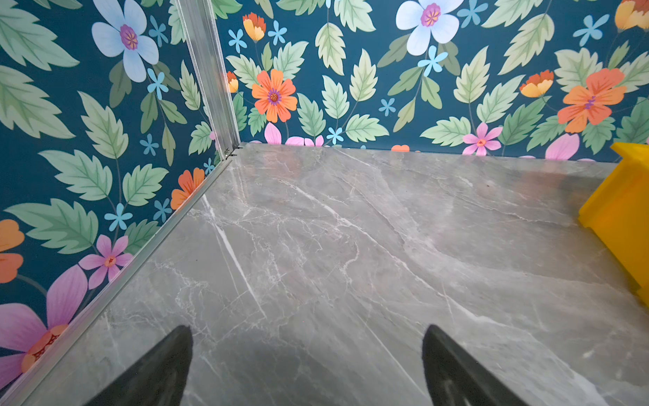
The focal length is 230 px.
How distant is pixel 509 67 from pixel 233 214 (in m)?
0.453

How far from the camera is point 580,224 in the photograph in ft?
0.943

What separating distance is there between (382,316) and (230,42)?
0.461 meters

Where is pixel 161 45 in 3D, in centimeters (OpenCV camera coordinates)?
(-23.0, -20.7, 31.8)

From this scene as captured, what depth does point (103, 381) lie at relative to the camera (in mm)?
163

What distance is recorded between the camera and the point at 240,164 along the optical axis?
0.402m

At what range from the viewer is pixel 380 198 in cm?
32.8

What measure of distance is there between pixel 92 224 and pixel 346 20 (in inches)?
16.88

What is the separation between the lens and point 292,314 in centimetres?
20.4

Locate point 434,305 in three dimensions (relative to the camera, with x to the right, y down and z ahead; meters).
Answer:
(0.096, 0.084, 0.211)

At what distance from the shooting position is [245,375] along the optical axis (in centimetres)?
16.9

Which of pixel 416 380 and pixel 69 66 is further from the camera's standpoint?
pixel 69 66

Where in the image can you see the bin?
(625, 217)

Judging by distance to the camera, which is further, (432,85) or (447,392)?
(432,85)

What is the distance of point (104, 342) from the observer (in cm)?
18.3

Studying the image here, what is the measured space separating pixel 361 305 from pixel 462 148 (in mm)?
370

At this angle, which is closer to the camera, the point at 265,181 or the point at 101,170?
the point at 101,170

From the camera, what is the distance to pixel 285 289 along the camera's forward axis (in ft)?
0.730
